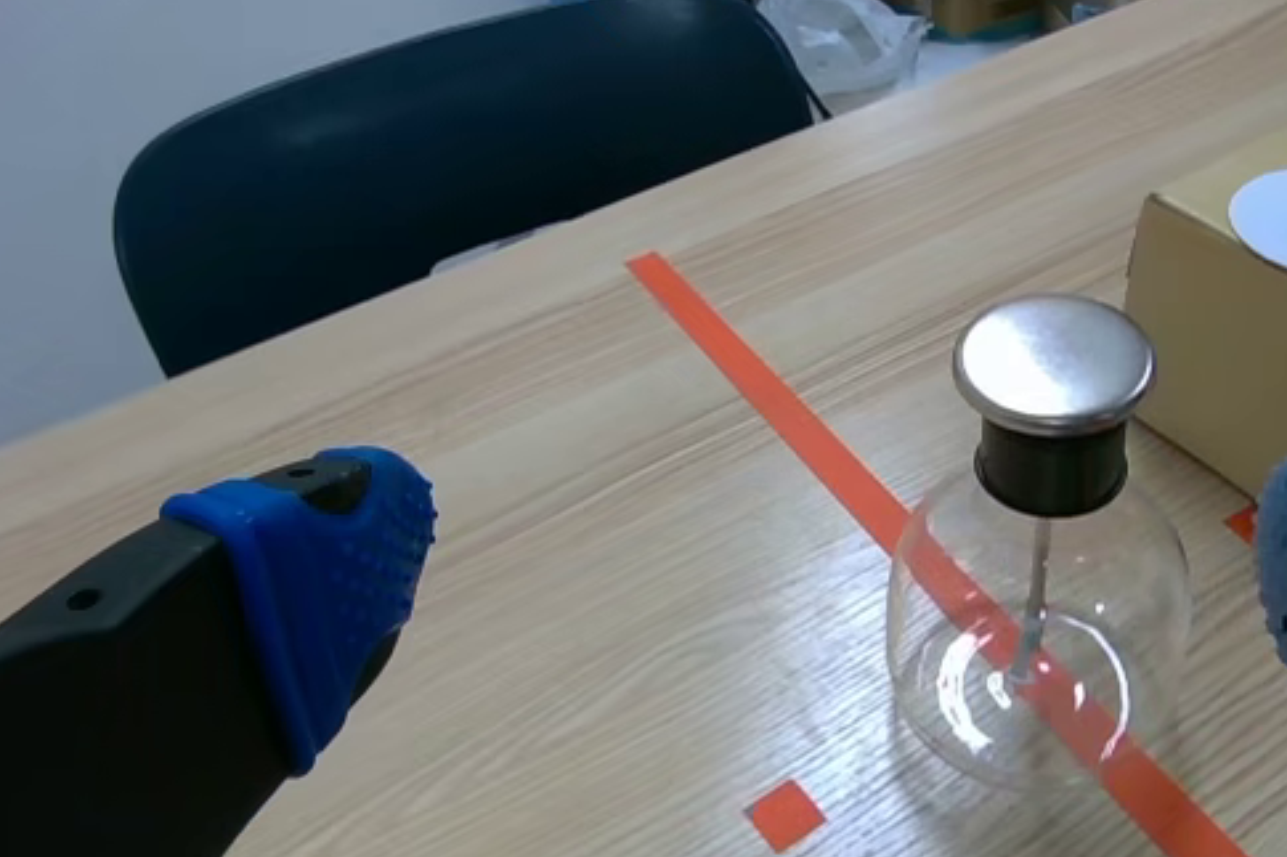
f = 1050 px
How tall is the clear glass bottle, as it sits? It stands 15.3 centimeters high.
